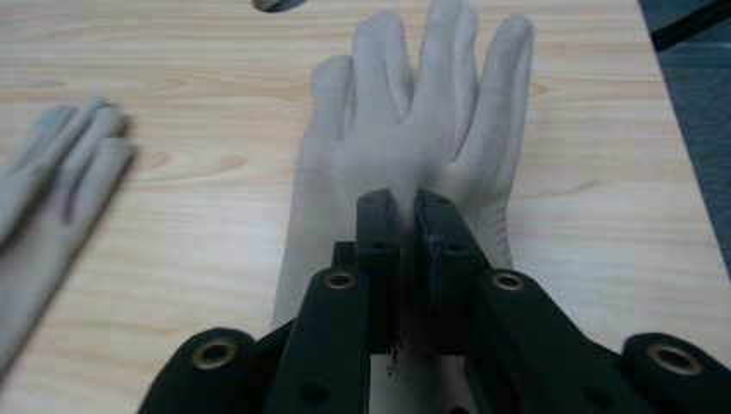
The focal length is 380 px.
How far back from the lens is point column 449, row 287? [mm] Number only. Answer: 77
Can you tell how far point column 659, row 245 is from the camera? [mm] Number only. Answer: 159
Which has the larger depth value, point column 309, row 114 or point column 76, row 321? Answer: point column 309, row 114
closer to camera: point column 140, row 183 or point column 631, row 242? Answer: point column 631, row 242
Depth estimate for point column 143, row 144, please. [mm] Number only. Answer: 230
